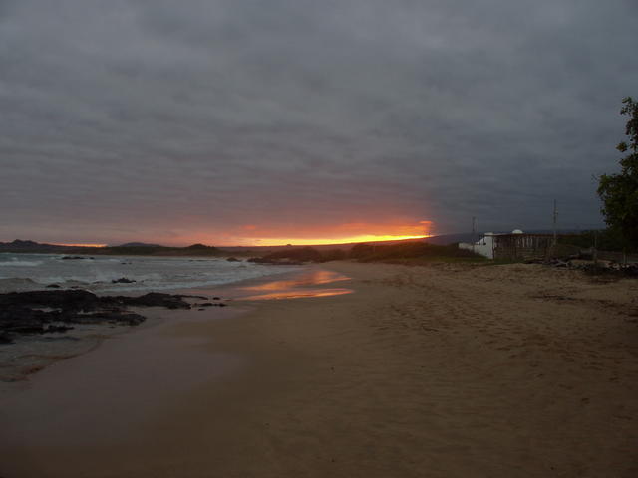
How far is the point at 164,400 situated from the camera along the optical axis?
5.62m

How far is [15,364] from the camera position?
725 centimetres

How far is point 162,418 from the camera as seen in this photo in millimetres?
5023

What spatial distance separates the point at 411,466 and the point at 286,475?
1.16m

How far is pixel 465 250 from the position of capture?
51.9 meters

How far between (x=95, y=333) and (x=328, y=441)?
27.4ft

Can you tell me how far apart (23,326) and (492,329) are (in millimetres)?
11601

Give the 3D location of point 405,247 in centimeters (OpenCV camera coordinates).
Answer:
(1307, 128, 6206)

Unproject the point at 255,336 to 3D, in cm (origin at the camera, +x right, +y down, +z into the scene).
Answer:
(-154, 237, 998)

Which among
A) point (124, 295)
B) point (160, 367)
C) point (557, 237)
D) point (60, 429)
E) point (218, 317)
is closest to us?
point (60, 429)

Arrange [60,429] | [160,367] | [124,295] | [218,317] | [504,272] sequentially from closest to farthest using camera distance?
[60,429]
[160,367]
[218,317]
[124,295]
[504,272]

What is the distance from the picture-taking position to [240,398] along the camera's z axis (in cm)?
572

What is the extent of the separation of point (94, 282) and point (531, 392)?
2679cm

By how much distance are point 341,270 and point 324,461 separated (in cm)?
3700

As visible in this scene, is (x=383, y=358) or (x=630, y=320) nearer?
(x=383, y=358)

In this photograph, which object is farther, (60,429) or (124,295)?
(124,295)

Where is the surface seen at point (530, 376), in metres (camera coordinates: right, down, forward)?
(3.21, 2.10, 6.21)

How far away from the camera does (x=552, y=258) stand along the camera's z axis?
3072 centimetres

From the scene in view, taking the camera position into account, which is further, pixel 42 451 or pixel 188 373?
pixel 188 373

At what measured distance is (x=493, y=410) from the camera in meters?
5.04

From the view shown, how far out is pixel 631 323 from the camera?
966cm

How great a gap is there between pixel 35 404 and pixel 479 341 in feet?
25.1

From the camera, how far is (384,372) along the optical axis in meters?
6.66
